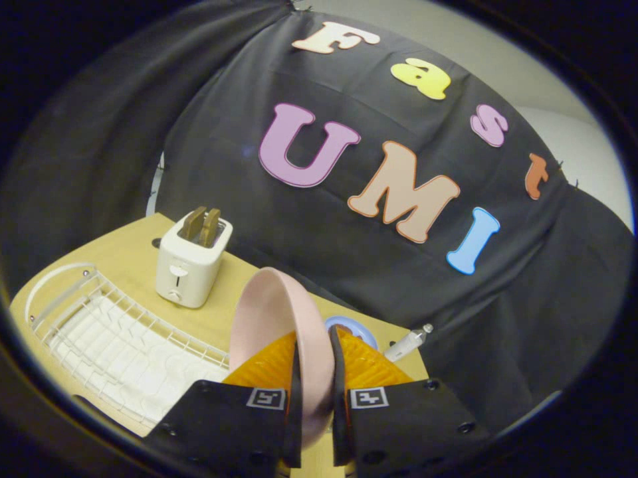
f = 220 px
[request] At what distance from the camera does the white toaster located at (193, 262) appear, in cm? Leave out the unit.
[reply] 36.4
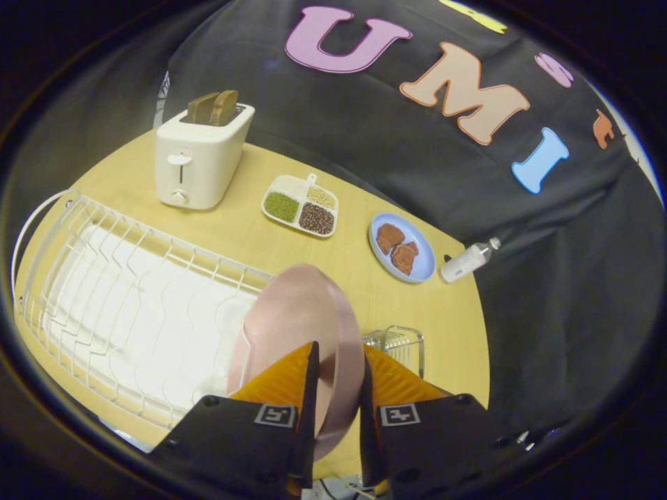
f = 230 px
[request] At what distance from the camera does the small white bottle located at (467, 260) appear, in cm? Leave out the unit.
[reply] 48.7
